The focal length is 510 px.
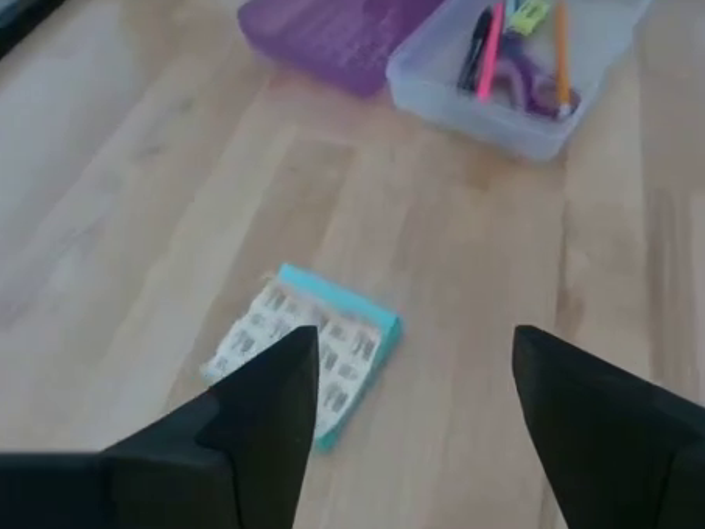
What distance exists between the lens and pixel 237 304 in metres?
0.293

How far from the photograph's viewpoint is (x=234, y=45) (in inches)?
17.31

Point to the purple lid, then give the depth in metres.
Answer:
[338, 22], 0.409 metres

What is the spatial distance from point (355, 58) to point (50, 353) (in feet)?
0.946

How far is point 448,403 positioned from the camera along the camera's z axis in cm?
24.8

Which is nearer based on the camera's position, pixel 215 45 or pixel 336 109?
pixel 336 109

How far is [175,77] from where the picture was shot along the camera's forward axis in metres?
0.423

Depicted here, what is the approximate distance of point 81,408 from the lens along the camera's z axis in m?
0.268

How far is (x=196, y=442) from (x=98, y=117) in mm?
411

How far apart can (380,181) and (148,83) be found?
0.746 ft

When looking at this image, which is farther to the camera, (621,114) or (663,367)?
(621,114)

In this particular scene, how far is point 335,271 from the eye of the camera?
0.299 m

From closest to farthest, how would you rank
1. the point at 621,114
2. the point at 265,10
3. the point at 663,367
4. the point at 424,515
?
1. the point at 424,515
2. the point at 663,367
3. the point at 621,114
4. the point at 265,10

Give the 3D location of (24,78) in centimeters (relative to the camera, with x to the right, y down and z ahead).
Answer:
(-28.4, -16.1, 44.3)

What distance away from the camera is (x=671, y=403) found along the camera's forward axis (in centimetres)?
6.8

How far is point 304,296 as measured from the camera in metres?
0.276

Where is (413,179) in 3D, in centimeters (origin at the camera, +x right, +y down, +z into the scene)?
(4.0, -5.6, 33.3)

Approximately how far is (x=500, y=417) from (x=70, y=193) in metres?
0.317
